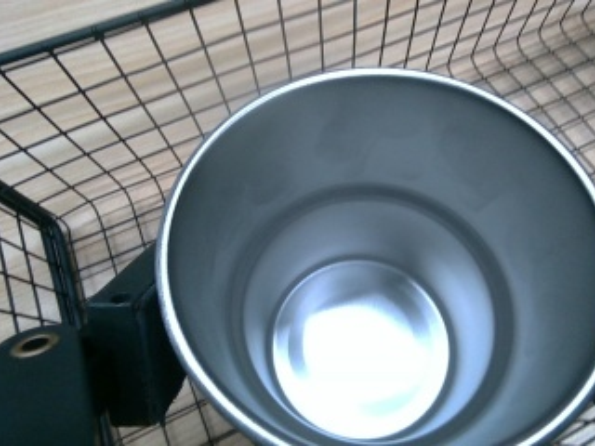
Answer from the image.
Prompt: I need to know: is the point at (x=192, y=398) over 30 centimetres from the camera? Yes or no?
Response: no

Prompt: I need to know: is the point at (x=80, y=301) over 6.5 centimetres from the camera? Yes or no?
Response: yes

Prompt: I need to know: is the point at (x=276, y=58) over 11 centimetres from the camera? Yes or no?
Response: yes

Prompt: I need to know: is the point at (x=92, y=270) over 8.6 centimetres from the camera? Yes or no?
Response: yes

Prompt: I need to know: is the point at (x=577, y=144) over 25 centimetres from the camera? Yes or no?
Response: no

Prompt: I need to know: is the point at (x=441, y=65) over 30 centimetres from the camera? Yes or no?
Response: no

